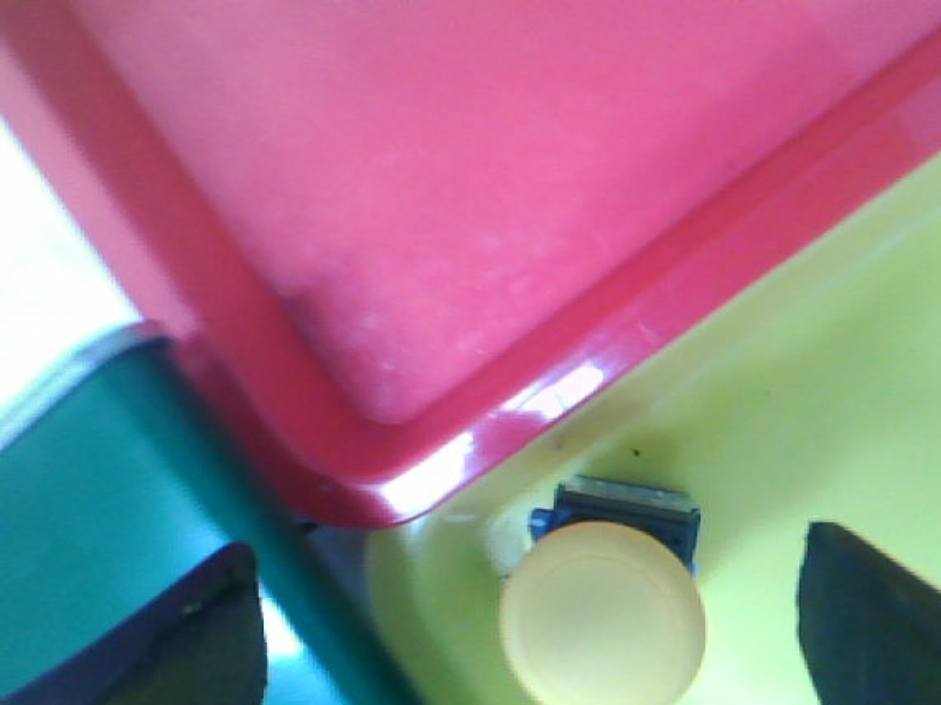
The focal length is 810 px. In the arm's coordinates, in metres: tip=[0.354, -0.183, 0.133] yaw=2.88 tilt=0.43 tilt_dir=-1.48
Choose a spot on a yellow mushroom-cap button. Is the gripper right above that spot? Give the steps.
Yellow mushroom-cap button: pixel (602, 608)
Spot straight below the gripper: (573, 553)
Gap right in the picture ≈ 0.005 m
Gap up in the picture ≈ -0.010 m
Picture right, in the arm's axes = (cos(yaw), sin(yaw)) = (cos(2.88), sin(2.88)) = (-0.966, 0.259)
Picture up, in the arm's axes = (-sin(yaw), cos(yaw)) = (-0.259, -0.966)
Move = gap right × picture right + gap up × picture up = 0.005 × (-0.966, 0.259) + (-0.010) × (-0.259, -0.966) = (-0.002, 0.011) m
New position = tip + move = (0.354, -0.183) + (-0.002, 0.011) = (0.352, -0.172) m
Length of the move = √((-0.002)² + 0.011²) = 0.011 m
Lined up (within 0.02 m)? 0.011 < 0.02, so yes
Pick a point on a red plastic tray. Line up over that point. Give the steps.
Red plastic tray: pixel (407, 223)
Spot straight below the gripper: (573, 553)
Gap right in the picture ≈ -0.053 m
Gap up in the picture ≈ 0.081 m
Picture right, in the arm's axes = (cos(yaw), sin(yaw)) = (cos(2.88), sin(2.88)) = (-0.966, 0.259)
Picture up, in the arm's axes = (-sin(yaw), cos(yaw)) = (-0.259, -0.966)
Move = gap right × picture right + gap up × picture up = -0.053 × (-0.966, 0.259) + 0.081 × (-0.259, -0.966) = (0.030, -0.092) m
New position = tip + move = (0.354, -0.183) + (0.030, -0.092) = (0.384, -0.275) m
Length of the move = √(0.030² + (-0.092)²) = 0.097 m
Already lined up (within 0.02 m)? 0.097 ≥ 0.02, so no
